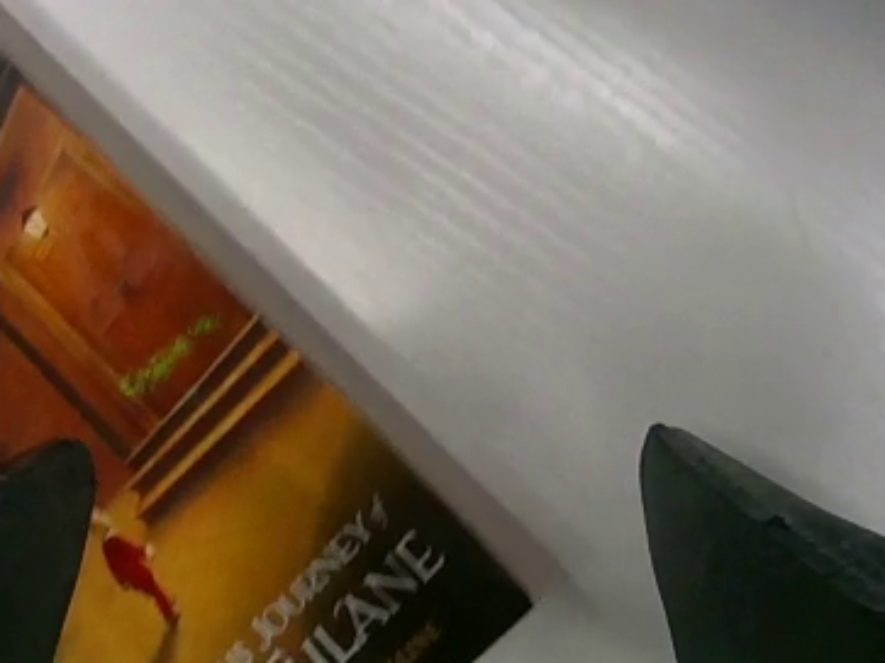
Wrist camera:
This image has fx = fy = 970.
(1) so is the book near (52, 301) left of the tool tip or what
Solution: Yes
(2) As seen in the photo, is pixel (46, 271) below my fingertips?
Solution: No.
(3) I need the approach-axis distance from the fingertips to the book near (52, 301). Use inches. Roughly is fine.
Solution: About 2 inches.
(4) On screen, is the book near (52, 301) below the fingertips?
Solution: No.
